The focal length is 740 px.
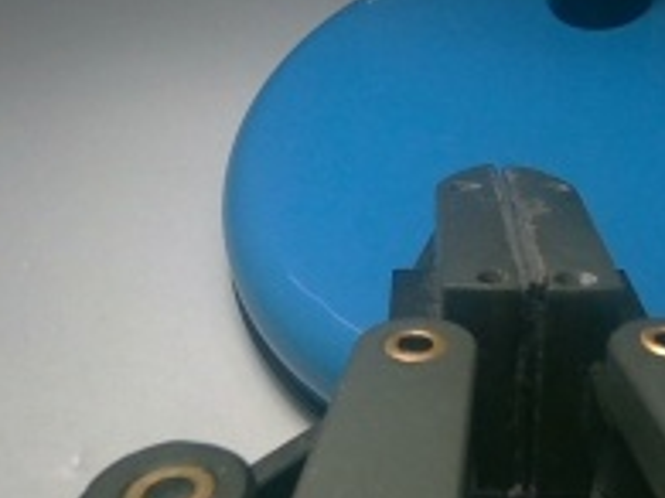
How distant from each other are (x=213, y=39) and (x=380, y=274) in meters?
0.126

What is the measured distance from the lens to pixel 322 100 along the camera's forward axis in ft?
0.540

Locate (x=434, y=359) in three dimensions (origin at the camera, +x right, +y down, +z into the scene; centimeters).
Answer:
(1.0, 1.1, 7.1)

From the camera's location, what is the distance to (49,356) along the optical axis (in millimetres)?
174

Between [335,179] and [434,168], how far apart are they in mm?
20

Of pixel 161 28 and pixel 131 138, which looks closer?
pixel 131 138

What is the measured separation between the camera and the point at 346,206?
14.6cm

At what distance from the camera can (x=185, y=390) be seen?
160 millimetres

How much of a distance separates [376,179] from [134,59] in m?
0.118

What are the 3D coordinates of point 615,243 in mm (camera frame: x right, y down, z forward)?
(50, -1, 126)

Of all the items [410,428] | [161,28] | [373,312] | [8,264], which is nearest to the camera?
[410,428]

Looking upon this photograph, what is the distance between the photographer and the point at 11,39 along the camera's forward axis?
0.844 ft

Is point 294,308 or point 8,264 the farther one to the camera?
point 8,264

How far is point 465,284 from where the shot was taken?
0.266 ft

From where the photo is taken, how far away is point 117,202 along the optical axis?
0.649 ft

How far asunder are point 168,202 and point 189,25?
0.074 meters

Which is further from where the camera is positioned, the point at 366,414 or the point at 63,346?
the point at 63,346

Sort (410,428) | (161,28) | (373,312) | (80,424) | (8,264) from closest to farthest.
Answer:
(410,428)
(373,312)
(80,424)
(8,264)
(161,28)

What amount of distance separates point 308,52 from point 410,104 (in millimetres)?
33

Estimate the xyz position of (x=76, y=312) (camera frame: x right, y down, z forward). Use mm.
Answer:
(-57, 14, 180)

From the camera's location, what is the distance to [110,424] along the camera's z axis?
0.160 meters

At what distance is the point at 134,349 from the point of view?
16.9 cm
